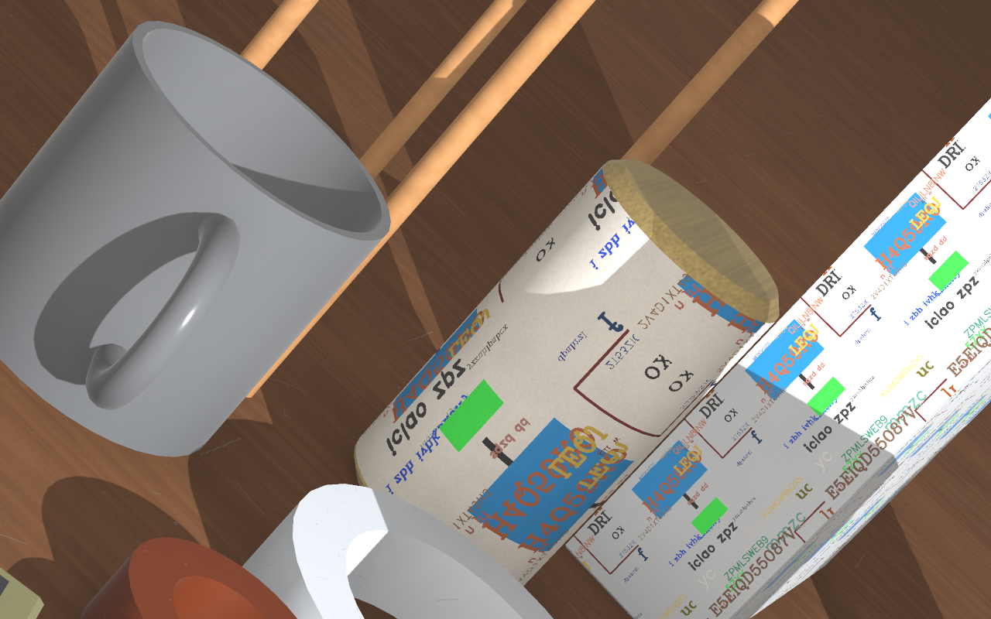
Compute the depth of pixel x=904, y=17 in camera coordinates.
3000 millimeters

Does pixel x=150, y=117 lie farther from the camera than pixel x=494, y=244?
No

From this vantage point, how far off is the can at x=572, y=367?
617 millimeters

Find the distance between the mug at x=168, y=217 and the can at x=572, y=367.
129 millimeters

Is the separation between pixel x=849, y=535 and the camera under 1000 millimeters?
Yes

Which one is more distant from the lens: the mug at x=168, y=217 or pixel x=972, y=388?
Pixel x=972, y=388

